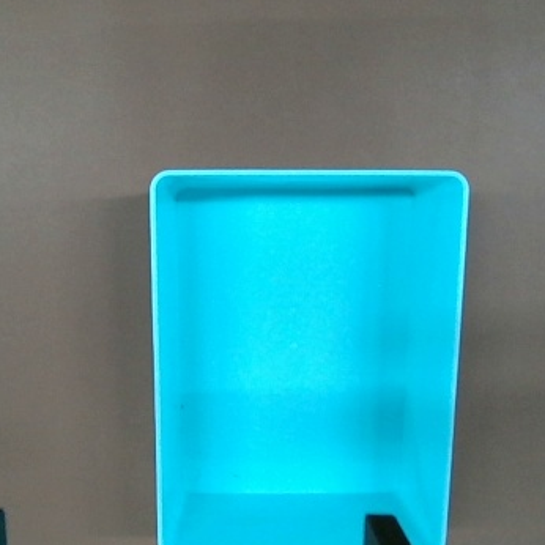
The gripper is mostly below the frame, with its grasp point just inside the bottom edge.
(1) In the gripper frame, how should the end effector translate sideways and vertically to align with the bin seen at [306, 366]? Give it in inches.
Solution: right by 3 in / down by 2 in
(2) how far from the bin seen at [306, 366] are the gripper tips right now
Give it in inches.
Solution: roughly 17 in
